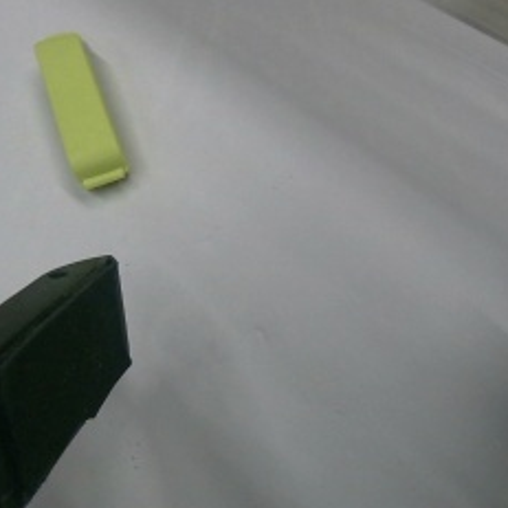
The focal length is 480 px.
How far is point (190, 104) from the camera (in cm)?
14.2
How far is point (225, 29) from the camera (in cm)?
15.9
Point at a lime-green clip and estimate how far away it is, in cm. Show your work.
Position in the image: (82, 108)
Endpoints: (53, 120), (105, 102)
Apparent size = sqrt((105 - 53)^2 + (120 - 102)^2) = 55 px
True size: about 1.4 cm
Depth = focal length * true size / apparent size = 480 * 1.4 / 55 = 12.2 cm
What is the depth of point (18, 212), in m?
0.123
